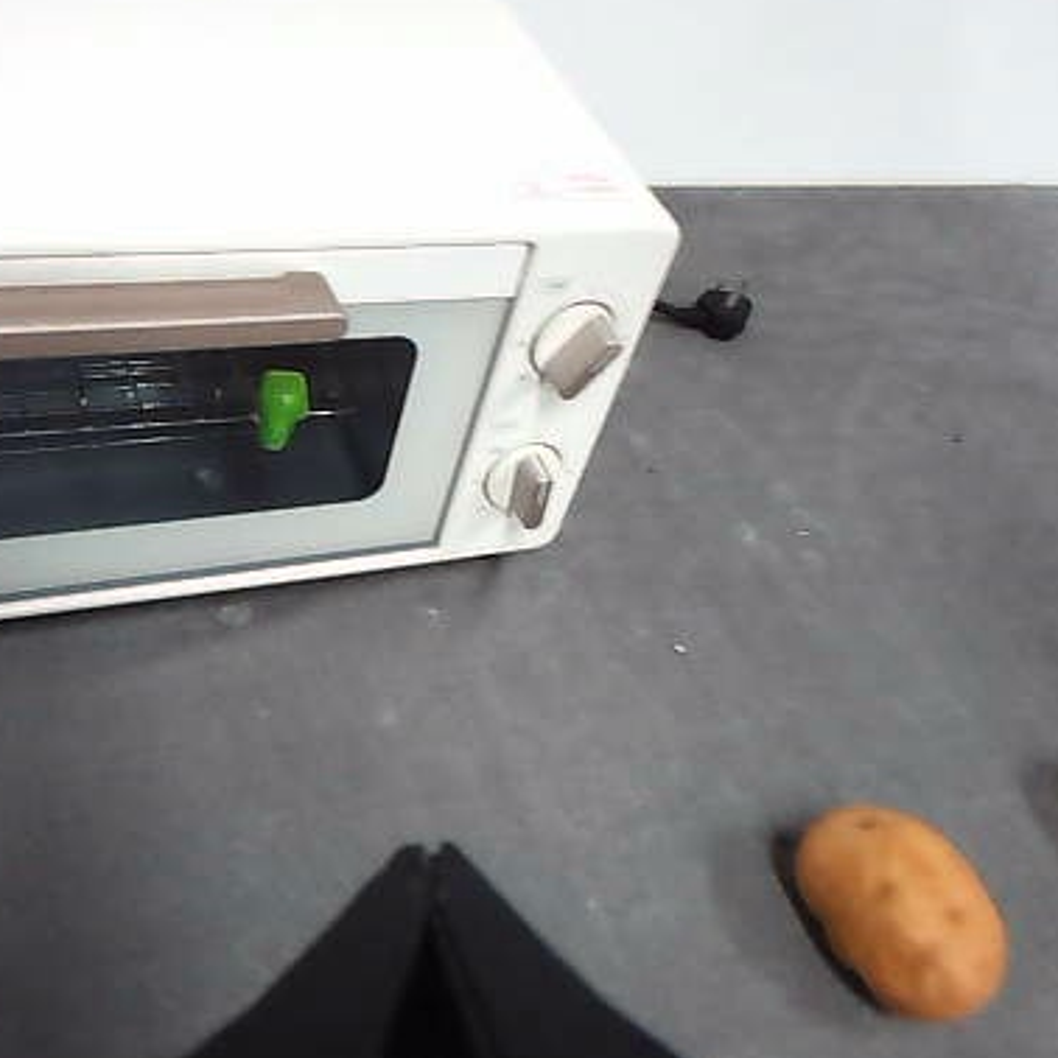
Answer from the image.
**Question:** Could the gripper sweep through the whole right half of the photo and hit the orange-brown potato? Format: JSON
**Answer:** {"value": "yes"}

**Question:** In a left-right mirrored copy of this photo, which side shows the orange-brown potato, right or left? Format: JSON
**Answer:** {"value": "left"}

